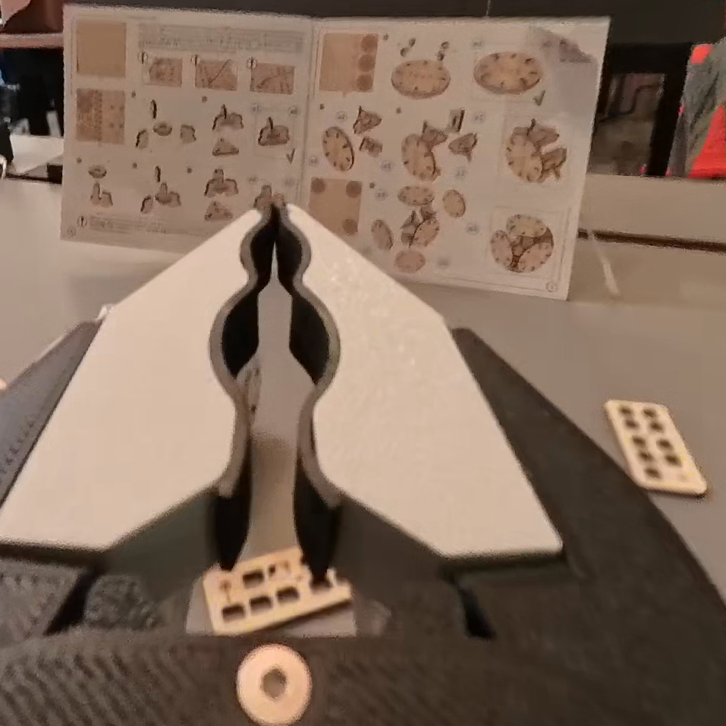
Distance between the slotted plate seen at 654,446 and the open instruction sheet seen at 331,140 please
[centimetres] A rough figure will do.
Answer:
26
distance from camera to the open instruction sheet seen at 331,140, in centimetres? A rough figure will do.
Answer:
40
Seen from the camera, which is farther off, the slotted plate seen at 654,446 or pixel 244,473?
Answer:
slotted plate seen at 654,446
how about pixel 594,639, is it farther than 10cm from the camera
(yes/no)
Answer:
no
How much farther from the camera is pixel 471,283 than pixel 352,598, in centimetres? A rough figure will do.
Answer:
19
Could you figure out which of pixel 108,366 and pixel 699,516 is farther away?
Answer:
pixel 699,516
